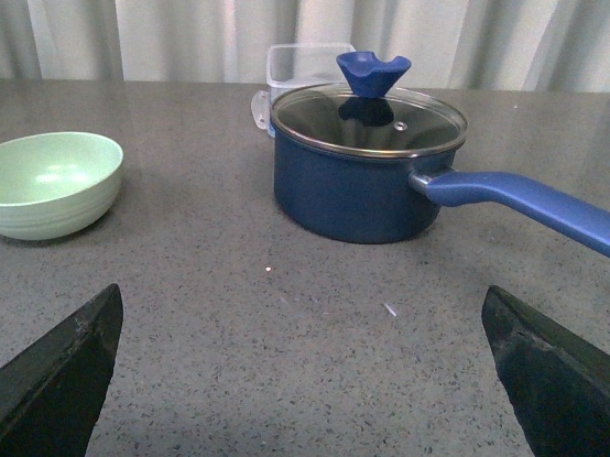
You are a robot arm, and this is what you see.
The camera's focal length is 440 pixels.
Q: Please say which is farther from the gripper's fingertips: the green bowl near (33, 187) or the dark navy saucepan.
A: green bowl
Q: would the green bowl near (33, 187) travel farther from the camera or closer to it on its way to the long handle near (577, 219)?
A: closer
Q: To put the long handle where the green bowl near (33, 187) is, should it go right or left in the photo?
A: left
